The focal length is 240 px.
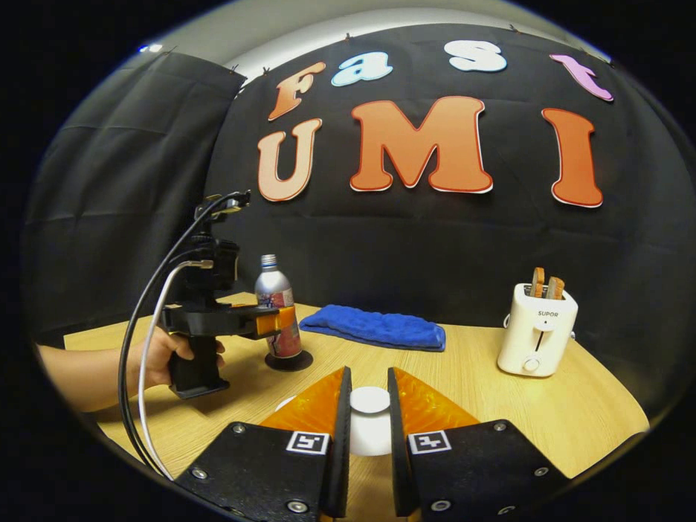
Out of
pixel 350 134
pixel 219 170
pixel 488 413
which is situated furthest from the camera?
pixel 219 170

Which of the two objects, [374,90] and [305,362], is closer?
[305,362]

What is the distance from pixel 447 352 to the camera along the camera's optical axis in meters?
0.460

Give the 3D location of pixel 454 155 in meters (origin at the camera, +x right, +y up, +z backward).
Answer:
(0.259, 0.303, -0.492)

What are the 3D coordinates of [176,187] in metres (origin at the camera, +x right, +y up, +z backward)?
(-0.818, 0.397, -0.850)

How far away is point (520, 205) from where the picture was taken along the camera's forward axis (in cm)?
43.2

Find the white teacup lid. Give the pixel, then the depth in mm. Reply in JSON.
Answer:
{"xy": [370, 401], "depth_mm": 107}

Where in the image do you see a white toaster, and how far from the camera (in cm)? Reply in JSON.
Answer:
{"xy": [537, 340], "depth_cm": 27.7}

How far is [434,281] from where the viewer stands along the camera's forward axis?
59.1 centimetres

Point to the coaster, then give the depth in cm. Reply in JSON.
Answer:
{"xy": [302, 361], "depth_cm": 45.1}

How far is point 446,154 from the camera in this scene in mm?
504

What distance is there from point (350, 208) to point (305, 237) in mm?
194

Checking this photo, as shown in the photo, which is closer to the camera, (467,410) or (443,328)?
(467,410)

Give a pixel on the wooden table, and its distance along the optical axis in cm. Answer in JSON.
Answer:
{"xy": [482, 409], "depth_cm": 25.0}

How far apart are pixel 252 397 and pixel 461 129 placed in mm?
800

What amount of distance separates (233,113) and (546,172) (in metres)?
1.482

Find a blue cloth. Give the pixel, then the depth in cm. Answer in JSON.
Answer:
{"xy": [375, 329], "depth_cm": 56.3}

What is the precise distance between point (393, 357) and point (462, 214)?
412 mm

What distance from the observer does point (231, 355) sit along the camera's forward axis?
0.465 metres

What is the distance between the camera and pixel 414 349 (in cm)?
49.2

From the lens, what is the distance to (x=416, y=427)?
7.5cm

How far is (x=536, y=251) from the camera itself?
43.2 cm
